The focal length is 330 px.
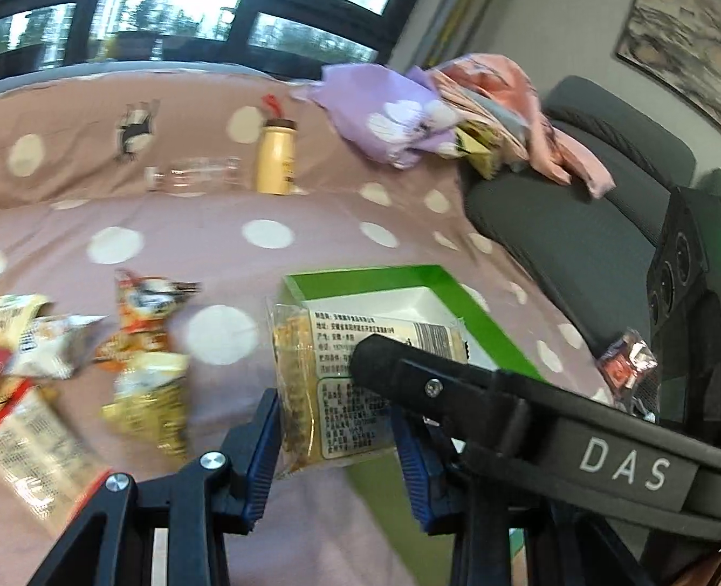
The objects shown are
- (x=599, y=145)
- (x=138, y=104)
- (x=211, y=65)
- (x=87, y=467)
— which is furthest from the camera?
(x=599, y=145)

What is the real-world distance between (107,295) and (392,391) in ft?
1.009

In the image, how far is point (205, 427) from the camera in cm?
21.0

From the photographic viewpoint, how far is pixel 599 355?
60.2cm

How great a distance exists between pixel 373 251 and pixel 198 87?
0.413 m

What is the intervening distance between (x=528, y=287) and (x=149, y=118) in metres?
0.824

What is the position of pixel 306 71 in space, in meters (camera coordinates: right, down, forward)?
(-0.209, -0.919, 1.133)

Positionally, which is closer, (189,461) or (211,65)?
(189,461)

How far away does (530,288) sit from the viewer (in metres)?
0.698

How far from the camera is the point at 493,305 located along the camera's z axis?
54.4 cm

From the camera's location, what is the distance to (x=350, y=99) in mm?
565

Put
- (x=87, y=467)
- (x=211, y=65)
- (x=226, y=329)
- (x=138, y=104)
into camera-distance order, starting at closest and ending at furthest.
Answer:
(x=87, y=467) → (x=226, y=329) → (x=138, y=104) → (x=211, y=65)

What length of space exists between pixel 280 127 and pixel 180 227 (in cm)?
25.8

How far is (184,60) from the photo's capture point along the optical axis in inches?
32.79

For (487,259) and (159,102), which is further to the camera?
(487,259)

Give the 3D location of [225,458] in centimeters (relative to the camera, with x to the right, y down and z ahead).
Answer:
(-3.2, 3.9, 6.7)

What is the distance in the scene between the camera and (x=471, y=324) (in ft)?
1.153

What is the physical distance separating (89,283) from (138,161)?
27.2 cm

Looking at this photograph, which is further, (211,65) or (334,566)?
(211,65)

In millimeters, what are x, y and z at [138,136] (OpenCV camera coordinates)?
(-347, -259, 397)

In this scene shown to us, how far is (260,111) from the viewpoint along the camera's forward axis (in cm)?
51.0

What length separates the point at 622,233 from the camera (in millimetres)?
647

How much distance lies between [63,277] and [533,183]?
0.973 meters
